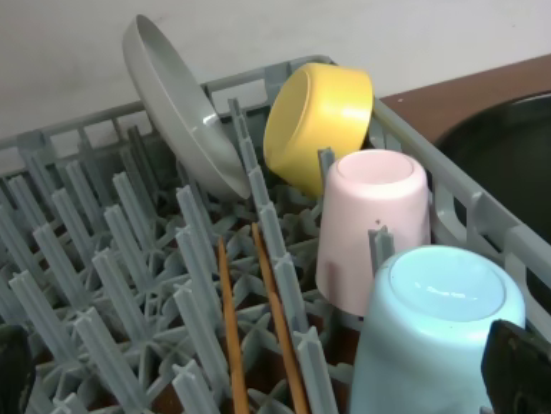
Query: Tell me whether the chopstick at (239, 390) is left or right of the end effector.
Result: Left
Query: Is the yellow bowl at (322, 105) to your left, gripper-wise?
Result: No
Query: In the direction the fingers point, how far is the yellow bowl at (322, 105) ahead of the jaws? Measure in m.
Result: 0.27 m
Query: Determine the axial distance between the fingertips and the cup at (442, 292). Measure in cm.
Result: 7 cm
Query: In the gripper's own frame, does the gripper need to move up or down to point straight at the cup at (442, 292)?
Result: Down
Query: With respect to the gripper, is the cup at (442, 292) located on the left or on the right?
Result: Right
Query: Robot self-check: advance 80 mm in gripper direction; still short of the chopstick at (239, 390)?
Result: Yes
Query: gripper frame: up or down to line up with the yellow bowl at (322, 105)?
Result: Down
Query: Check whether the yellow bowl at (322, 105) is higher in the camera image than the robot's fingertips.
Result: Yes
